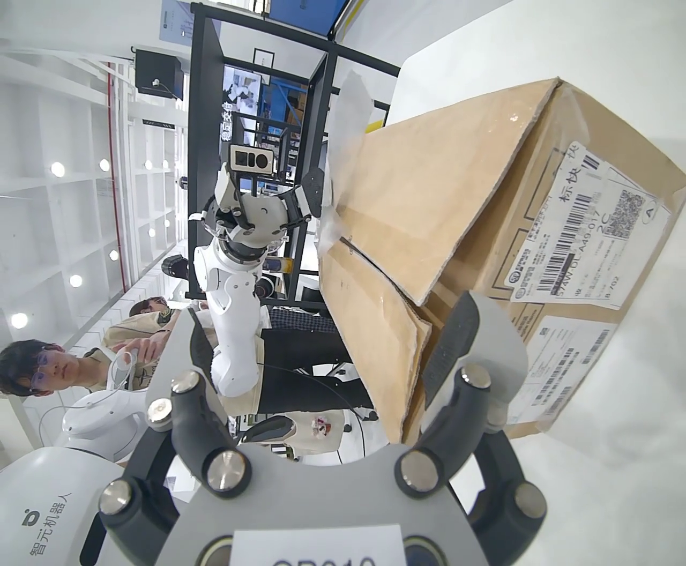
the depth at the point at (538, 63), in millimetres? 264 millimetres
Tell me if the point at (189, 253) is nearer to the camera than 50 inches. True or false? True
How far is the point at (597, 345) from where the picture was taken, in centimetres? 19.2 centimetres
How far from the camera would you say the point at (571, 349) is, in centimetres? 18.4 centimetres
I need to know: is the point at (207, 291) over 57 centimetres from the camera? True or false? False
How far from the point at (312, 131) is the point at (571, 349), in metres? 0.786 metres
